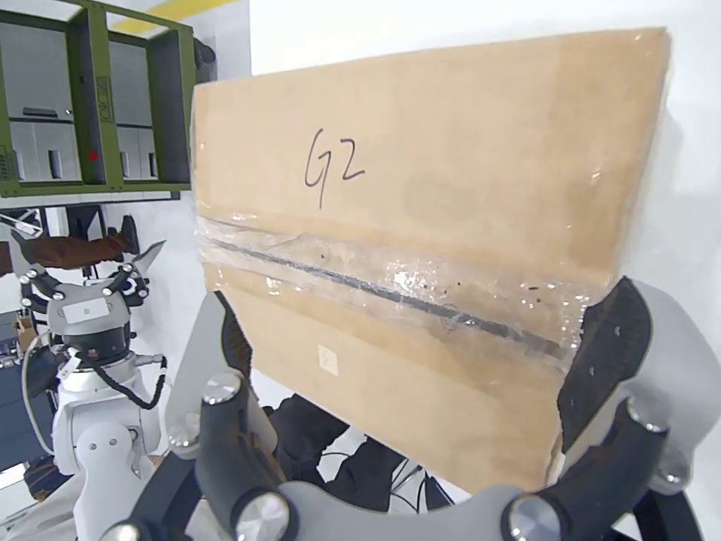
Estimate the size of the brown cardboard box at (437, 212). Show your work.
Physical span ≈ 24.1 cm
Edge pixels: (427, 51), (455, 482)
Span in the image = √((455 − 427)² + (482 − 51)²) = 432 px
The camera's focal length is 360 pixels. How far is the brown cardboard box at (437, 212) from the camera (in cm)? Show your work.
Distance = focal length × physical span / span in the image = 360 × 24.1 / 432 = 20.1 cm
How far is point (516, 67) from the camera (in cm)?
13.8
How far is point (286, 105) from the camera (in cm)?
22.3
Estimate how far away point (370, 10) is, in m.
0.351
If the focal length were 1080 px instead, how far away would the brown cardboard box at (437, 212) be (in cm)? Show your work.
Distance = focal length × physical span / span in the image = 1080 × 24.1 / 432 = 60.2 cm
